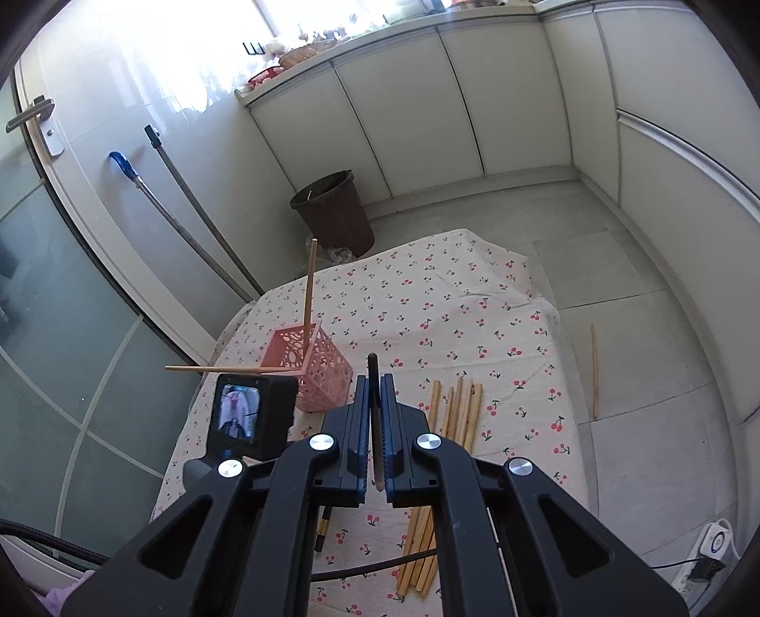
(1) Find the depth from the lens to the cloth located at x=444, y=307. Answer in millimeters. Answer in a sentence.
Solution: Along the camera's viewing axis, the cloth located at x=444, y=307 is 402 millimeters out.
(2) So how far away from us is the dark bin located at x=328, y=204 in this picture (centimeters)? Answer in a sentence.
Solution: The distance between the lens and the dark bin located at x=328, y=204 is 94.2 centimeters.
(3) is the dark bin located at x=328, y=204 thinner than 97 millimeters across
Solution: No
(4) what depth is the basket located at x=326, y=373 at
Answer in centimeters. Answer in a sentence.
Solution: Relative to the camera, the basket located at x=326, y=373 sits at a depth of 33.9 centimeters.
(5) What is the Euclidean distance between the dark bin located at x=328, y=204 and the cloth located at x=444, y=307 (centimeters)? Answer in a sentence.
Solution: The direct distance between the dark bin located at x=328, y=204 and the cloth located at x=444, y=307 works out to 69.8 centimeters.
